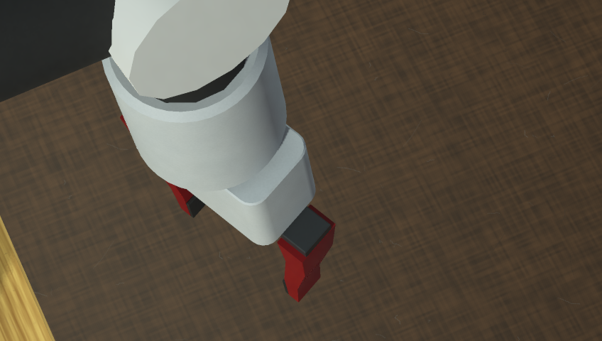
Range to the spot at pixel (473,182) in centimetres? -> 237
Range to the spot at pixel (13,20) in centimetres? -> 72
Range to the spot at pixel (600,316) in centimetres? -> 230
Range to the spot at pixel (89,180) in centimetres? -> 236
